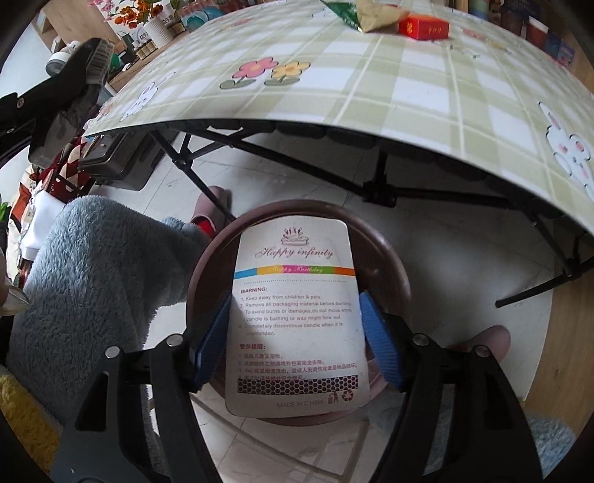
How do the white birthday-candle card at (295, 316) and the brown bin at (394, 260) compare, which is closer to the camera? the white birthday-candle card
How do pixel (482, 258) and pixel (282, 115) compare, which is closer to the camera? pixel (282, 115)
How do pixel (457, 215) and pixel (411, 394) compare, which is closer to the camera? pixel (411, 394)
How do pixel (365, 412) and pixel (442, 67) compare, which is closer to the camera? pixel (442, 67)
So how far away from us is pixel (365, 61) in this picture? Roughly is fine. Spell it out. one hundred twenty-seven millimetres
